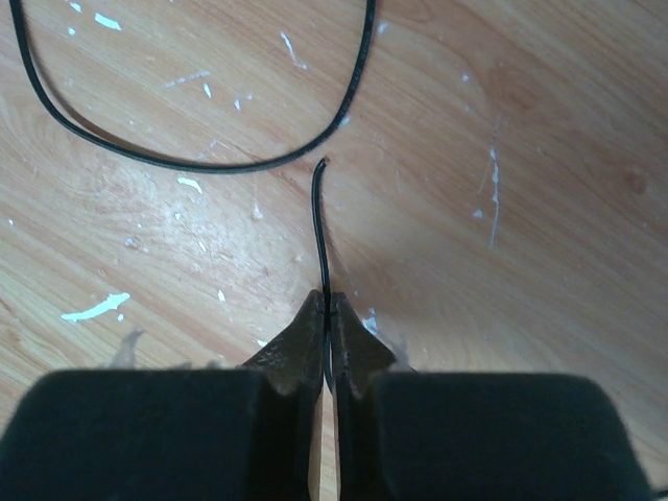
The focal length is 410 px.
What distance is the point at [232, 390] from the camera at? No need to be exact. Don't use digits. Three centimetres
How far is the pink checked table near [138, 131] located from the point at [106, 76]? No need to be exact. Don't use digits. Not in the image
